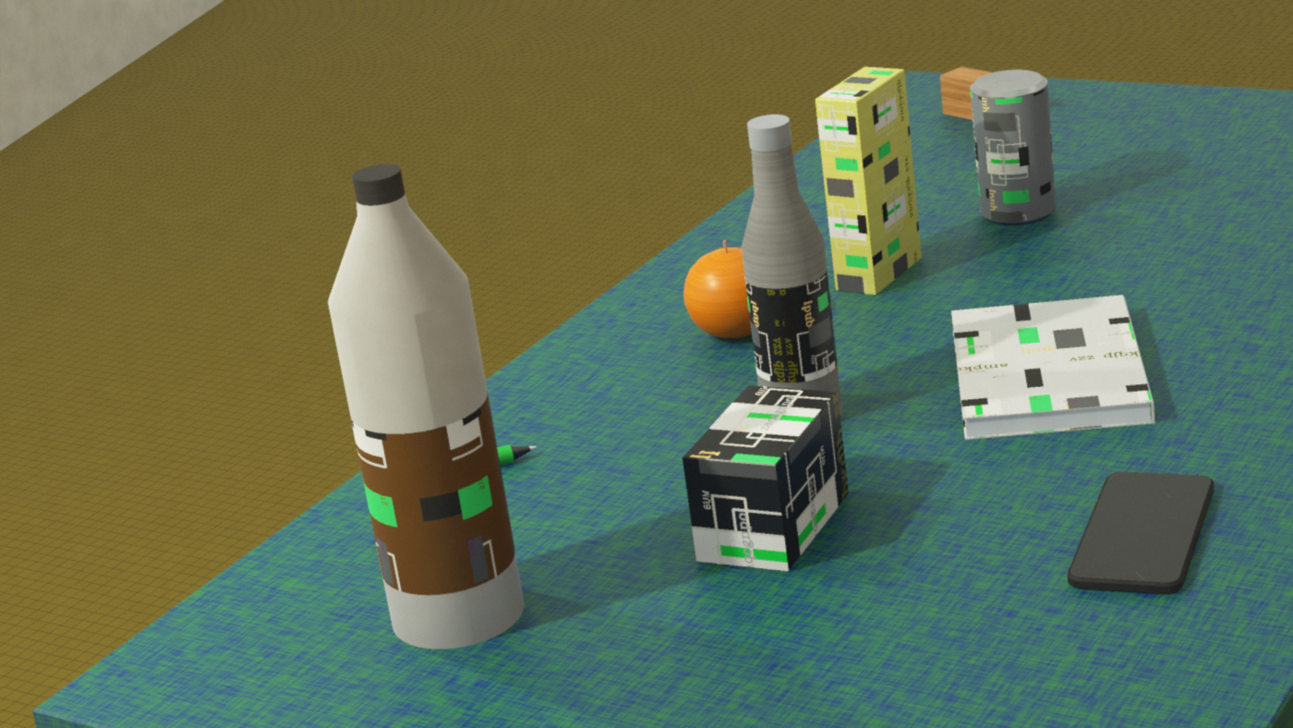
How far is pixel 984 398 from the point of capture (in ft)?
5.806

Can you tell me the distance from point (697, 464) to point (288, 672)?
0.297 m

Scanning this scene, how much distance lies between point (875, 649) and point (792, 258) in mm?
349

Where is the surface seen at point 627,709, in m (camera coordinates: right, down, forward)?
(-0.011, 0.209, 1.479)

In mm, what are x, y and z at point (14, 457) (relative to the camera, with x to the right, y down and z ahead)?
(-927, 137, 3583)

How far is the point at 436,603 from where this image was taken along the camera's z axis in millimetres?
1562

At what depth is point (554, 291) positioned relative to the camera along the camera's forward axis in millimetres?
3903

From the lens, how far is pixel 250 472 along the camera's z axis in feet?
11.248

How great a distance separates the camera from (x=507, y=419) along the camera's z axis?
188.7 cm

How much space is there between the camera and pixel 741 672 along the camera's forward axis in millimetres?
1501

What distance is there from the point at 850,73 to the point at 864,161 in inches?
110.60

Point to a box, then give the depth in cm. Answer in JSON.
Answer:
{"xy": [869, 179], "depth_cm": 198.3}

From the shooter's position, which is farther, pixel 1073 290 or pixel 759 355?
pixel 1073 290

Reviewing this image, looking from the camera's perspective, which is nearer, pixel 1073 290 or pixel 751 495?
pixel 751 495

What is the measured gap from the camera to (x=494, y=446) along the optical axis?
155.9 cm

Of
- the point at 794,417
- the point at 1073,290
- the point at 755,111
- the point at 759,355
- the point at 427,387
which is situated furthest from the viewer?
the point at 755,111

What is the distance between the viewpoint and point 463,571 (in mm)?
1555

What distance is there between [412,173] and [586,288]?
0.762m
